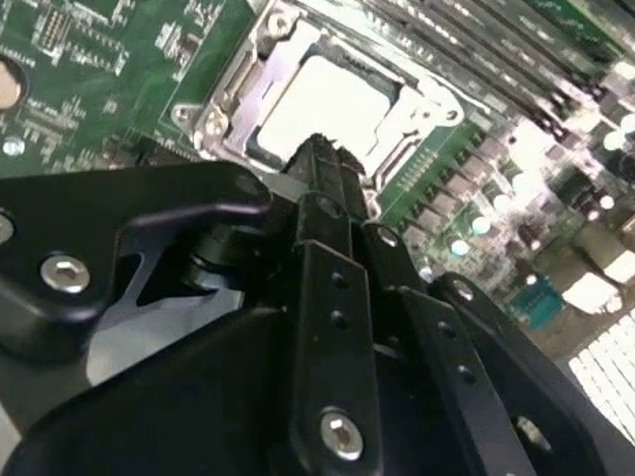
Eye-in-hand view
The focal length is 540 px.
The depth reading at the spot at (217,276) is 10.7 centimetres.
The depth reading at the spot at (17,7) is 17.7 centimetres.
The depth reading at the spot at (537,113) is 22.4 centimetres.
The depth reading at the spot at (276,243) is 11.1 centimetres.
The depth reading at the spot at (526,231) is 26.0 centimetres.
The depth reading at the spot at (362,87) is 20.3 centimetres.
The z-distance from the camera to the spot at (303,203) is 11.8 centimetres.
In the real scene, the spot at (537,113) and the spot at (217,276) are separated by 17.1 centimetres, point to point.
